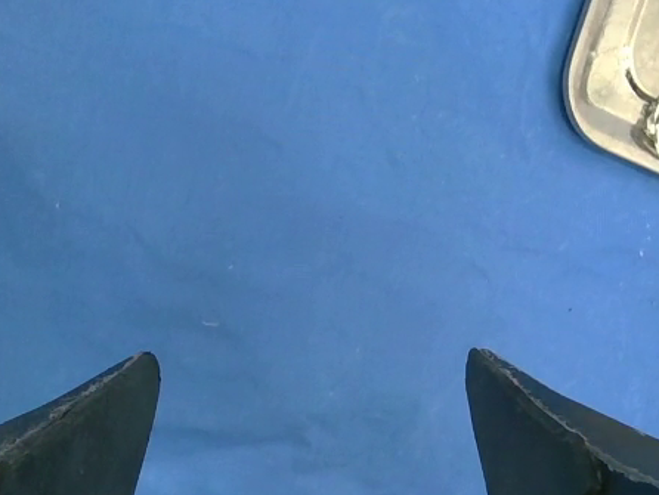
Along the viewing direction, how far away is the tray at 600,84? No need to be exact. Spell it out. Twenty-nine centimetres.
Give the depth of the spot at pixel 489,70 relative to the camera. No need to be exact. Spell it out. Twenty-seven centimetres.
the spot at pixel 610,445 further than 20 centimetres from cam No.
Estimate the distance that separates the spot at pixel 489,70 and the tray at 600,84. No need to be exact. Spell it out. Six centimetres.
What distance separates the spot at pixel 563,82 from the spot at pixel 640,358? No need to be exact. Spell it out. Seventeen centimetres.
Tell me whether the spot at pixel 237,376 is closer to the camera than the spot at pixel 612,449. No.
